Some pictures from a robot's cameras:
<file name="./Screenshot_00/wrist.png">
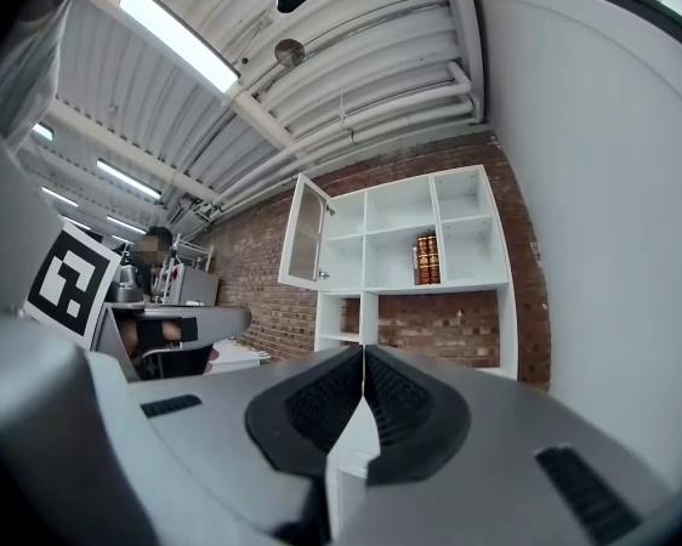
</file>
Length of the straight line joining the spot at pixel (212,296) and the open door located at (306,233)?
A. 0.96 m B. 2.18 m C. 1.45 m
B
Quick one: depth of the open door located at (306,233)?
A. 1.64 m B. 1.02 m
B
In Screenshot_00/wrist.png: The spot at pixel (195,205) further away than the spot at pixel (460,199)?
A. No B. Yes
B
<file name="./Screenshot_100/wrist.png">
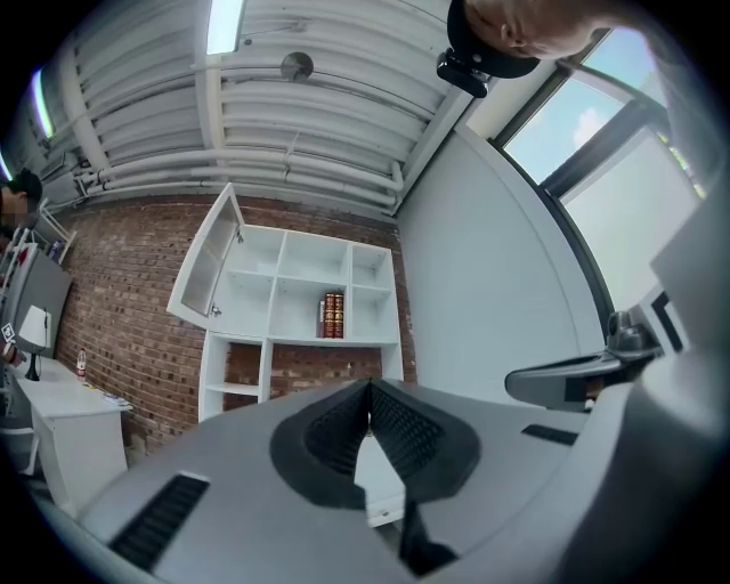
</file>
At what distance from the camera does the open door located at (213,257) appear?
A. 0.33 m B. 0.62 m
B
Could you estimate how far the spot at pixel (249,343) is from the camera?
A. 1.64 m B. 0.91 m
B
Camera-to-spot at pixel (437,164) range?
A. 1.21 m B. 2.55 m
A
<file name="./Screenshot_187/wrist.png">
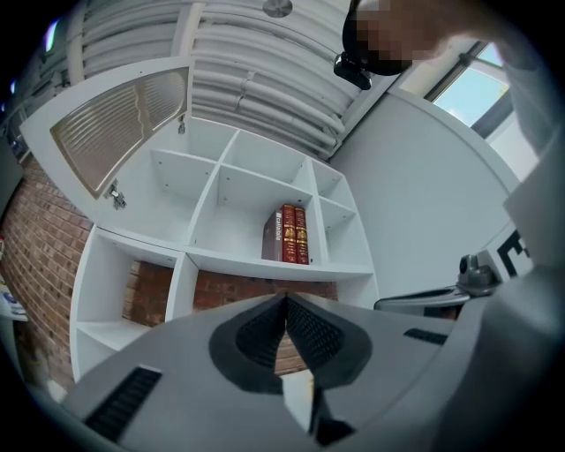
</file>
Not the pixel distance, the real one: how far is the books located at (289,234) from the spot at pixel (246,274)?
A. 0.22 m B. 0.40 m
A
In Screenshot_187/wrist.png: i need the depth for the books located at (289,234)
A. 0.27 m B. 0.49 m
B
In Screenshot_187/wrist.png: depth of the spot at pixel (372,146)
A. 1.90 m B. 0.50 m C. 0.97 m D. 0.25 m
C
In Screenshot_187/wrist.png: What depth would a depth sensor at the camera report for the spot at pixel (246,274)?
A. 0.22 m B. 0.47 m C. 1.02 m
B
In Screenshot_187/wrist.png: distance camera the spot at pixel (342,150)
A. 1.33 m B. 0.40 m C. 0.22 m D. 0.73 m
A
